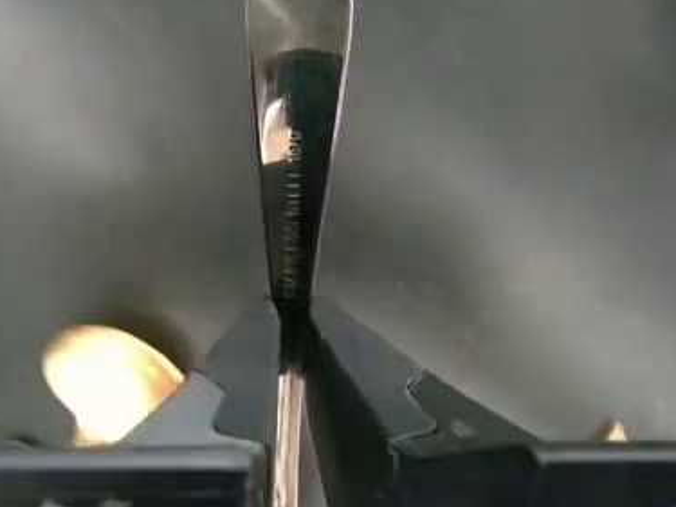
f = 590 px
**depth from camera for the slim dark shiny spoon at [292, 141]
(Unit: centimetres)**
About 9.6 centimetres.

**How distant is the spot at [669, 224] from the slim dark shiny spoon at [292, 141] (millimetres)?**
About 128 millimetres.

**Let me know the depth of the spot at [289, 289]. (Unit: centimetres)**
About 10.4 centimetres.

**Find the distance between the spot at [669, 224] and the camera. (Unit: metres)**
About 0.178 metres.

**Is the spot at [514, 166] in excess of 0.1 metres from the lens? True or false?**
True.

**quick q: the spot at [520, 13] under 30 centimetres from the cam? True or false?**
True.

